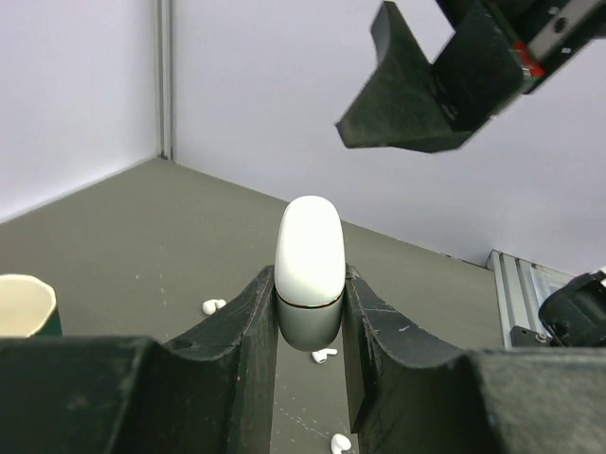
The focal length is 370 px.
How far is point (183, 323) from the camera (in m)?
0.43
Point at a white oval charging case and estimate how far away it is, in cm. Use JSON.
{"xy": [310, 255], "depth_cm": 11.1}
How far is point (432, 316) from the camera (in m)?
0.52
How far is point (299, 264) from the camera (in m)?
0.11
